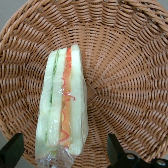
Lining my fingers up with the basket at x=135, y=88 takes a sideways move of 10.7 cm right.
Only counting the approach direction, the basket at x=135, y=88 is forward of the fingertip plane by 7.4 cm.
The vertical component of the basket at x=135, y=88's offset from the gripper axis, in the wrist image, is 4.3 cm up.
